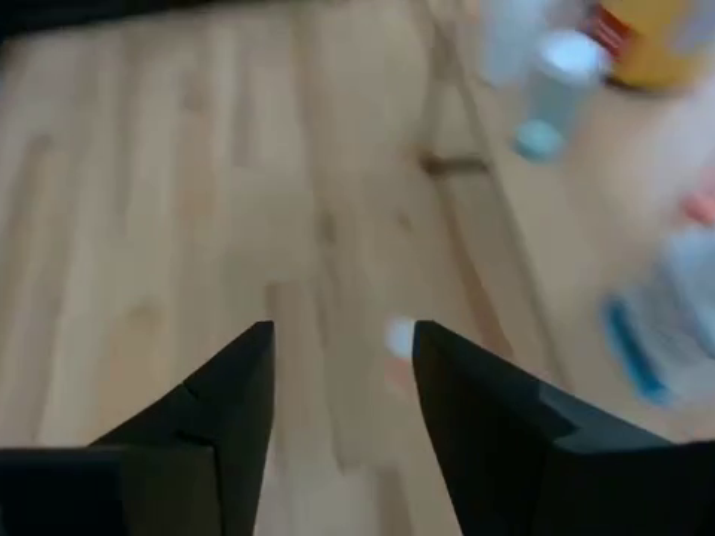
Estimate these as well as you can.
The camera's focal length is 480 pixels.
From the camera's point of view, is the pink-capped bottle near (399, 341) or pixel (449, 90) farther away? Tell me briefly.
Answer:
Of pixel (449, 90) and the pink-capped bottle near (399, 341), the one sitting further away is pixel (449, 90).
Pixel (428, 216) is how far from the camera (mm)? Tell me briefly.
Answer:
Measured from the camera, pixel (428, 216) is 441 millimetres away.
So is pixel (146, 63) further from the camera than 200 millimetres, would you say? Write 1 for yes and 0 for no.
Answer:
1
